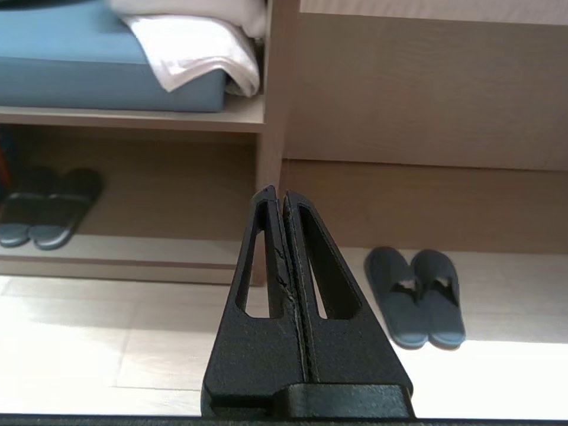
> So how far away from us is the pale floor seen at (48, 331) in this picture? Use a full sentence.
Seen from the camera, the pale floor seen at (48, 331) lies at a depth of 756 mm.
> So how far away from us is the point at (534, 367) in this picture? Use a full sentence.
Seen from the camera, the point at (534, 367) lies at a depth of 824 mm.
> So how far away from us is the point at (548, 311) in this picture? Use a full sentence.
Seen from the camera, the point at (548, 311) lies at a depth of 932 mm.
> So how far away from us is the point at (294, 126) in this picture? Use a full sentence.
Seen from the camera, the point at (294, 126) lies at a depth of 1201 mm.
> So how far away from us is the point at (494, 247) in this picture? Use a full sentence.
Seen from the camera, the point at (494, 247) lies at a depth of 1068 mm.
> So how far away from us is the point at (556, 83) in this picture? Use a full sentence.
Seen from the camera, the point at (556, 83) lies at a depth of 1157 mm.
